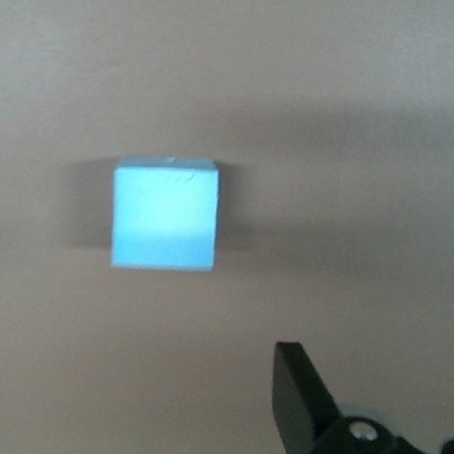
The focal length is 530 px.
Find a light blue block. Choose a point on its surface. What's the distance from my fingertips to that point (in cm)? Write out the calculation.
Where the fingertips would meet: at (119, 372), depth ≈ 16.4 cm
Light blue block: at (165, 224), depth ≈ 30.7 cm
Ahead = object depth − fingertip depth = 30.7 − 16.4 = 14.3 cm
Right of the fingertips ≈ 1.8 cm
Down from the fingertips ≈ -3.2 cm
Straight-line distance = √(ahead² + right² + down²) = √(14.3² + 1.8² + (-3.2)²) = 14.8 cm
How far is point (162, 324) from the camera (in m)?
0.376
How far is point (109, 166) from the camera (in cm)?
36.1
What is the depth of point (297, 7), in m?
0.344
